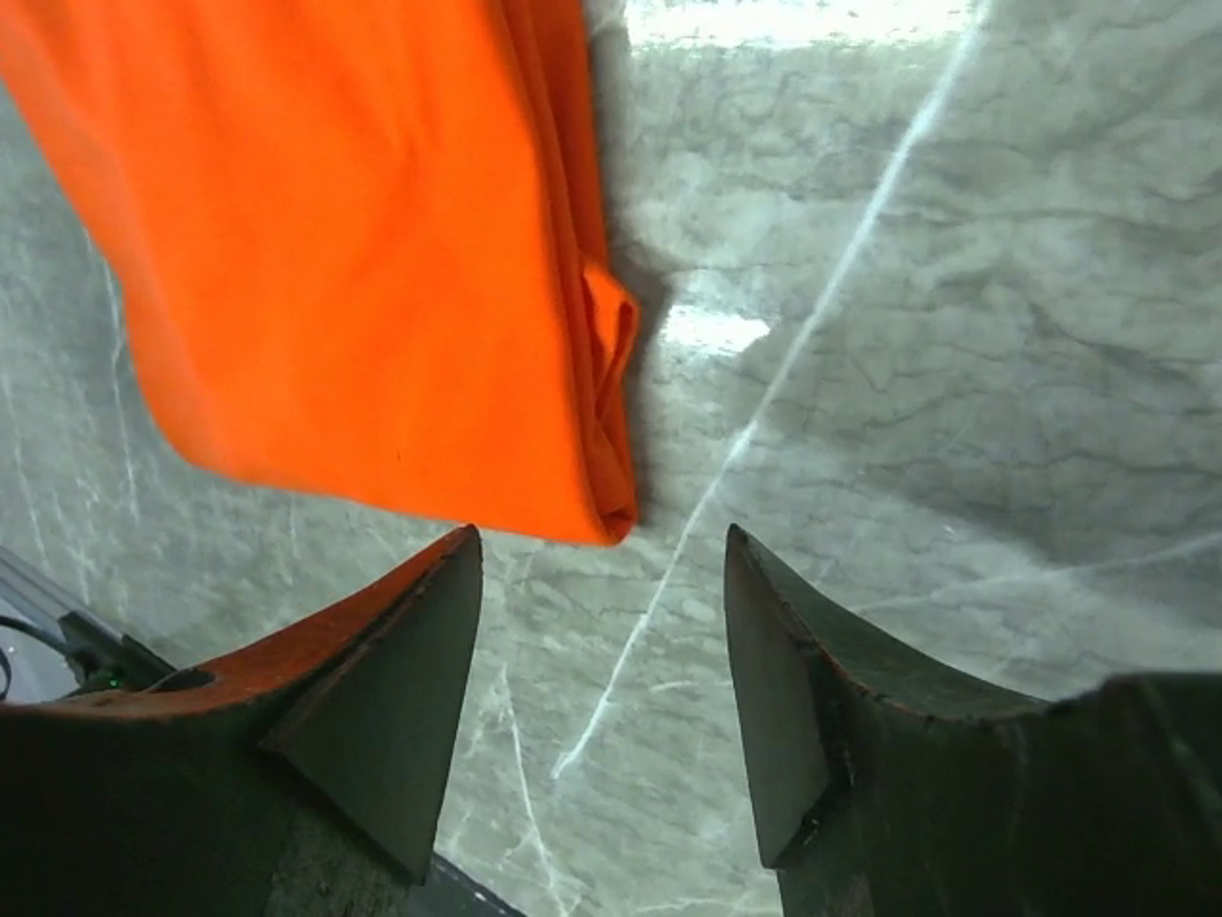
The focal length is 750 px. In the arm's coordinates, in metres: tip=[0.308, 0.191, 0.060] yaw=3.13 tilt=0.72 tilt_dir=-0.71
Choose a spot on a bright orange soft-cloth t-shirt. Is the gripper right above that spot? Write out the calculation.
Bright orange soft-cloth t-shirt: pixel (337, 199)
Spot straight below the gripper: (716, 461)
Gap right in the picture ≈ -0.101 m
Gap up in the picture ≈ 0.058 m
Picture right, in the arm's axes = (cos(yaw), sin(yaw)) = (cos(3.13), sin(3.13)) = (-1.000, 0.012)
Picture up, in the arm's axes = (-sin(yaw), cos(yaw)) = (-0.012, -1.000)
Move = gap right * picture right + gap up * picture up = -0.101 * (-1.000, 0.012) + 0.058 * (-0.012, -1.000) = (0.100, -0.059) m
New position = tip + move = (0.308, 0.191) + (0.100, -0.059) = (0.408, 0.132) m
Length of the move = sqrt(0.100^2 + (-0.059)^2) = 0.116 m
Lined up (within 0.02 m)? 0.116 >= 0.02, so no
